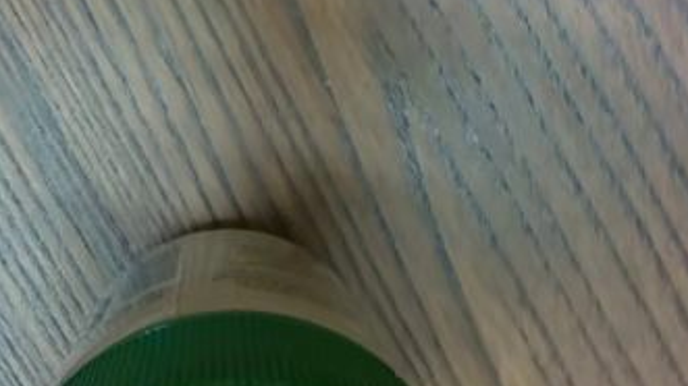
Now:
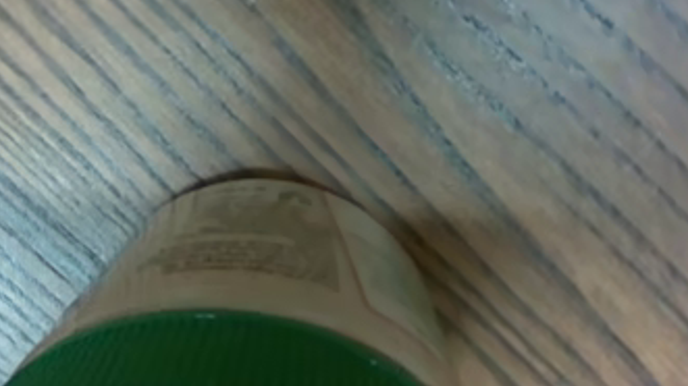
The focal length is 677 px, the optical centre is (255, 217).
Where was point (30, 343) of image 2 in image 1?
[41, 300]
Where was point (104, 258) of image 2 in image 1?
[135, 248]
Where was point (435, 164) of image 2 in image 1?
[425, 252]
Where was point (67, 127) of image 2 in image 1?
[143, 131]
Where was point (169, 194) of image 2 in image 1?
[210, 215]
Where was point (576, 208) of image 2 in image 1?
[517, 316]
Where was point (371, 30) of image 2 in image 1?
[410, 135]
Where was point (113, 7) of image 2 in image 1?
[216, 50]
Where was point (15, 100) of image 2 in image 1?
[106, 95]
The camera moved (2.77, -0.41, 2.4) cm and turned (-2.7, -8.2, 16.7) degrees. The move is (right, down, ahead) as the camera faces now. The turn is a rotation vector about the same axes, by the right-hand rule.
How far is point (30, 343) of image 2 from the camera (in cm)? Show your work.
Same point in image 1: (41, 300)
Lens distortion: small
Without the rotation = (41, 300) rotated by (2.7, 8.2, -16.7) degrees = (170, 308)
Disparity in x = 170 − 30 = 140 px
Pixels from centre = 170 − 255 = -85 px
Depth = (focal length × move right − pixels from centre × move ahead) / disparity = (677 × 2.77 − (-85) × 2.4) / 140 = (1875.29 − (-204)) / 140 = 2079.29 / 140 = 14.9 cm
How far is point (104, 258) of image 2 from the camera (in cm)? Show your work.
Same point in image 1: (135, 248)
Lens distortion: small
Without the rotation = (135, 248) rotated by (2.7, 8.2, -16.7) degrees = (241, 235)
Disparity in x = 241 − 104 = 137 px
Pixels from centre = 241 − 255 = -14 px
Depth = (focal length × move right − pixels from centre × move ahead) / disparity = (677 × 2.77 − (-14) × 2.4) / 137 = (1875.29 − (-33.6)) / 137 = 1908.89 / 137 = 13.9 cm
